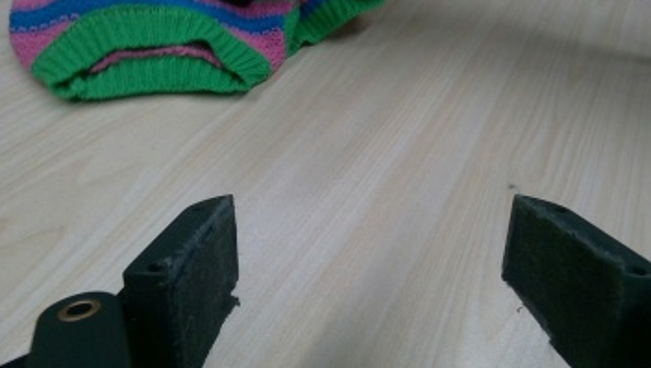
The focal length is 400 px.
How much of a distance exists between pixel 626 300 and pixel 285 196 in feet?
0.461

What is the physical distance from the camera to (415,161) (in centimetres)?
20.8

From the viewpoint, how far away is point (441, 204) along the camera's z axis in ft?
0.632

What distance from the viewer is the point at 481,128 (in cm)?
23.0

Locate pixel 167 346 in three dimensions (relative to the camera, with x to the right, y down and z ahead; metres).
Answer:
(-0.027, 0.027, 0.067)

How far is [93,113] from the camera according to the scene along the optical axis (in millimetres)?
207

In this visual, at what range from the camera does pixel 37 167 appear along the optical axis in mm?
183

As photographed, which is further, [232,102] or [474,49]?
[474,49]

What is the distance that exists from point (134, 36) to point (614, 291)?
231 mm

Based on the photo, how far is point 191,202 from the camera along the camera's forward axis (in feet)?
0.590

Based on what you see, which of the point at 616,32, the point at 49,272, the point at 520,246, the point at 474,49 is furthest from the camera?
the point at 616,32

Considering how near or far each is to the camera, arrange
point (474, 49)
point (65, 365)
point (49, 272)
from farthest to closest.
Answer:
point (474, 49) > point (49, 272) > point (65, 365)

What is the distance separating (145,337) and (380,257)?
0.117 m

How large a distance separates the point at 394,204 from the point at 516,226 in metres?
0.096

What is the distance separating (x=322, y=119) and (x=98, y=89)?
11.6 centimetres

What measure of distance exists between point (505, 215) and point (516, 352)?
0.066m

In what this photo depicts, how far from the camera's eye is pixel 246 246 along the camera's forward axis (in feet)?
0.554

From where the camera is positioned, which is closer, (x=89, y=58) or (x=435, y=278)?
(x=435, y=278)

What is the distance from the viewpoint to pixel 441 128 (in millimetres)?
227

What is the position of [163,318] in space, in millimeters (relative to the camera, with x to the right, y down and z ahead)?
(-27, 22, 66)

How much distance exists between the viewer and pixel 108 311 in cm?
6.4

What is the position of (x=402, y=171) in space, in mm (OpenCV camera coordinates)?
(39, -6, 204)

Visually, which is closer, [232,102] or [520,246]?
[520,246]
